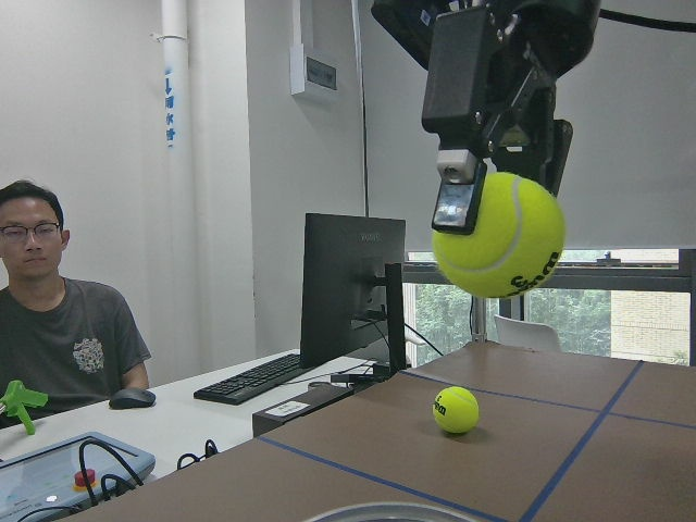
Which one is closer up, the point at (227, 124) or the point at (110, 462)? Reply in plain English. The point at (110, 462) is closer.
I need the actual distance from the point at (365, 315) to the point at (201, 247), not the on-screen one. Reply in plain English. Approximately 1.59 m.
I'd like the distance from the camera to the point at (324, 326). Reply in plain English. Somewhere near 1.08 m.
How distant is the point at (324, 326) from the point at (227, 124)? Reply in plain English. approx 1.68 m
